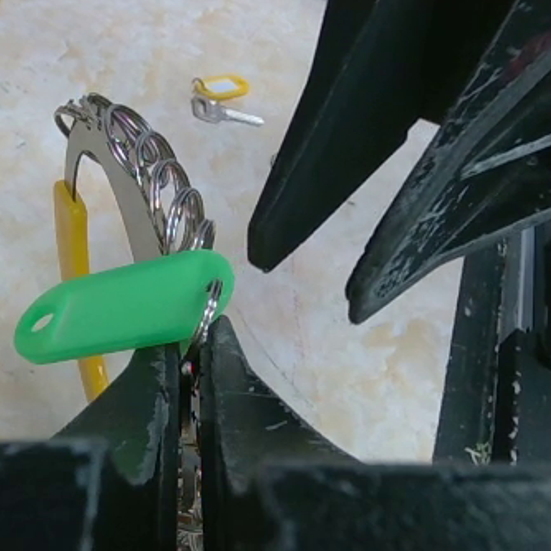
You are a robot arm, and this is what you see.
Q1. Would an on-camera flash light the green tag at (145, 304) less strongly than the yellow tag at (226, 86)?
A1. no

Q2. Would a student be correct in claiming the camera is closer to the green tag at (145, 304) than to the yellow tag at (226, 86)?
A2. yes

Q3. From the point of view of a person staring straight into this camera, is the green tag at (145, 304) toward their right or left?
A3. right

